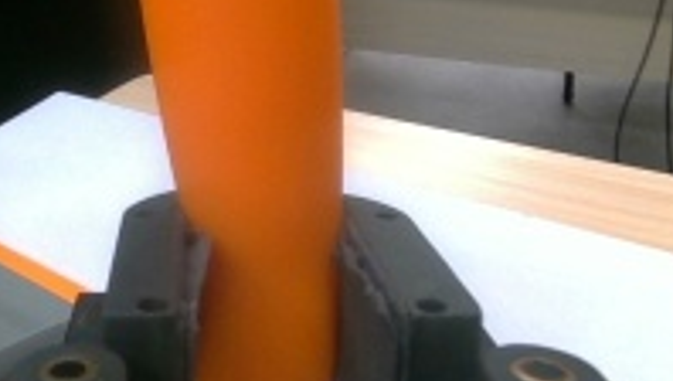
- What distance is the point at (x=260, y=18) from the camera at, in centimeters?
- 8.5 centimetres.
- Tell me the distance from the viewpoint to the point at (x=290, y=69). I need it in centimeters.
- 8.7 centimetres.
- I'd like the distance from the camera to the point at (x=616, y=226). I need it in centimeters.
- 42.7 centimetres.
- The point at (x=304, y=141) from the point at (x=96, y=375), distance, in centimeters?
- 3.9 centimetres.
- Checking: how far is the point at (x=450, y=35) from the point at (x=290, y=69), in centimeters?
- 151.4 centimetres.
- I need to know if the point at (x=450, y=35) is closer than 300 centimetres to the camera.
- Yep.
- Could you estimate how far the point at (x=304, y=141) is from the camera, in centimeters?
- 8.9 centimetres.
